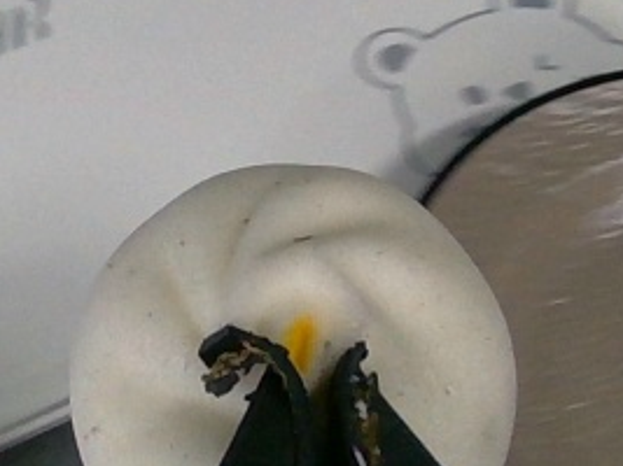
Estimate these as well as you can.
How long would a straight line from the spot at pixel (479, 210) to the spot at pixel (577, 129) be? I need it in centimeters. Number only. 4.8
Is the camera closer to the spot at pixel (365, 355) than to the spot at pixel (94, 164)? Yes
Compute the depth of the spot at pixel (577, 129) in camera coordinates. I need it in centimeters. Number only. 32.6
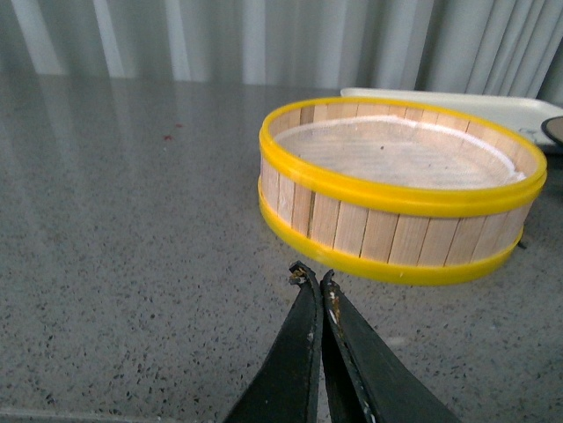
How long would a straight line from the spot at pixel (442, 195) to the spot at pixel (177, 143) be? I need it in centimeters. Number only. 32.1
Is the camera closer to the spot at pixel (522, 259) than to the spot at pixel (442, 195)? No
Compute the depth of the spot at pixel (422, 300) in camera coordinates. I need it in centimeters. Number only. 21.3
